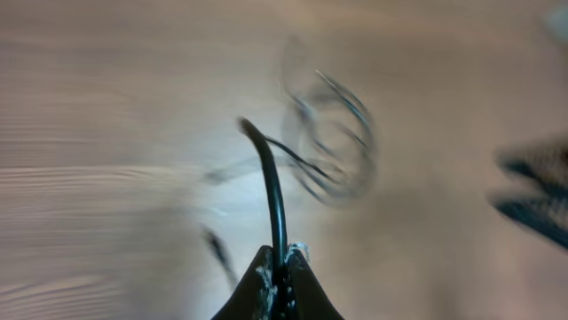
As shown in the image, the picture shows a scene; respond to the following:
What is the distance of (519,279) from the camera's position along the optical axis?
636 millimetres

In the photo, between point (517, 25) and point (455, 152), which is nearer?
point (455, 152)

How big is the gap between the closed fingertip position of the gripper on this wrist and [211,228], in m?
0.411

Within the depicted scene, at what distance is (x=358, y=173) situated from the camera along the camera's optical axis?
576 mm

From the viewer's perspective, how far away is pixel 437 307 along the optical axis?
1.858 ft

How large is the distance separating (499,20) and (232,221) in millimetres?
897

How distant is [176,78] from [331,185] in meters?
0.346

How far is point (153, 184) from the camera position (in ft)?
1.539

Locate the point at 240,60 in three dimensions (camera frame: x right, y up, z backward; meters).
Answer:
(-0.085, 0.192, -0.555)

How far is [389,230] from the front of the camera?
0.570 m

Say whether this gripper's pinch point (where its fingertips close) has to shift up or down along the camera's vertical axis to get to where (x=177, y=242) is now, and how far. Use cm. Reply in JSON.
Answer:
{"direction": "down", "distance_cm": 9.7}

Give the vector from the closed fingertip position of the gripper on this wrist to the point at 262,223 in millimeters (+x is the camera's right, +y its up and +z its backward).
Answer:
(-39, -76, -409)

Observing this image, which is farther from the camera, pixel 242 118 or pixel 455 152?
pixel 455 152

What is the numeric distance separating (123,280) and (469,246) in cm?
66.5

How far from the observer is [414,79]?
0.665 meters

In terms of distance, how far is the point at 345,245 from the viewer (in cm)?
53.9

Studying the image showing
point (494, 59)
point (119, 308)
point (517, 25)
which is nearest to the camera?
point (119, 308)

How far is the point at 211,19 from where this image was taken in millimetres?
555

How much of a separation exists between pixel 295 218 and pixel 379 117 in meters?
0.283

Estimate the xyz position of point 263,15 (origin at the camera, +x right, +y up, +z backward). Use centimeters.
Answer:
(-4.5, 29.6, -58.8)

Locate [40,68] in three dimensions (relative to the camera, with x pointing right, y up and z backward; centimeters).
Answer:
(-39.1, 14.8, -45.6)

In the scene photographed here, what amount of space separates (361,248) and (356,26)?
1.578 feet

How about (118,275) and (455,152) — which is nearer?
(118,275)

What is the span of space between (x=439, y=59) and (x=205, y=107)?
1.883 feet

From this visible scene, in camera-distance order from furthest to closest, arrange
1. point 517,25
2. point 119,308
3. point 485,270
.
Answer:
point 517,25, point 485,270, point 119,308

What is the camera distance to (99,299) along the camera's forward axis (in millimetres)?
418

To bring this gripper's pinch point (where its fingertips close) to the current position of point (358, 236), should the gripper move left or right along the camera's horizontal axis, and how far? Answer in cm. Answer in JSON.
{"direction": "right", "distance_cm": 14.2}
